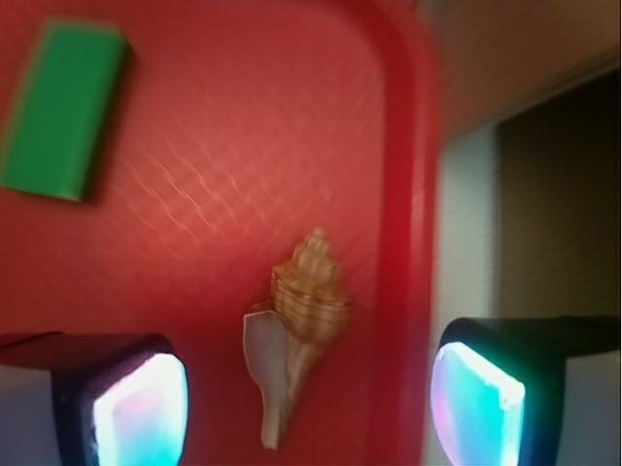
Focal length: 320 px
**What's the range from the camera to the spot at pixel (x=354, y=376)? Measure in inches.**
5.1

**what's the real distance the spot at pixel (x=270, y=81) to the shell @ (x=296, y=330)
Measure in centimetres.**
10.1

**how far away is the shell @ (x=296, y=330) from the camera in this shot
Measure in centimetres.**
11.7

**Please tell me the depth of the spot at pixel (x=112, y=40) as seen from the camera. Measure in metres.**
0.109

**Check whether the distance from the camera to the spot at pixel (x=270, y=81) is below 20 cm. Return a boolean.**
true

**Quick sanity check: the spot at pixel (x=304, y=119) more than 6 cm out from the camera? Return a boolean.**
true

